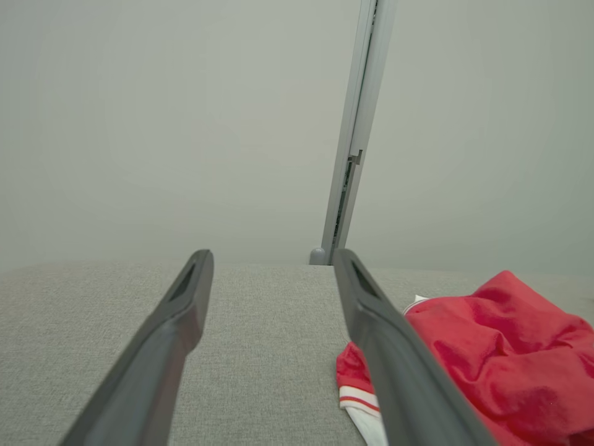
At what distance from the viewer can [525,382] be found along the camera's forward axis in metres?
0.190

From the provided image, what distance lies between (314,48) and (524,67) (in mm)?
490

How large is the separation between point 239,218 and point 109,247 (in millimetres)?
332

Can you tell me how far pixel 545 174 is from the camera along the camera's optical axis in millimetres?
823

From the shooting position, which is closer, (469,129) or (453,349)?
(453,349)

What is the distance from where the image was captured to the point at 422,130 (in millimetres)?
735

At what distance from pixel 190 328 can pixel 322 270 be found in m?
0.403

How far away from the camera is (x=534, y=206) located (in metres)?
0.854

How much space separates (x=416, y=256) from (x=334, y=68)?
53.0 centimetres

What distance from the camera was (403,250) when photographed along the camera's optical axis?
0.847m

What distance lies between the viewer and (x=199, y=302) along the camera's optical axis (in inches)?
3.21

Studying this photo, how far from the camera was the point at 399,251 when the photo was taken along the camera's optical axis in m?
0.846

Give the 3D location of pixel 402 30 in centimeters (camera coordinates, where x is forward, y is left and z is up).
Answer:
(65.3, -22.1, 40.2)

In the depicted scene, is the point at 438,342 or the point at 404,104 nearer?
the point at 438,342

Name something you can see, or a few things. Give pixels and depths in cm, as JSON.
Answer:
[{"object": "garment", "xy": [510, 358], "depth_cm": 21.0}]

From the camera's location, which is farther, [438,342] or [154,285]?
[154,285]

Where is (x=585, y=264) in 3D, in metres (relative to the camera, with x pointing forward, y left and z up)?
(0.960, -0.908, -0.132)

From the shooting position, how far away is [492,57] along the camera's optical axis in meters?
0.697
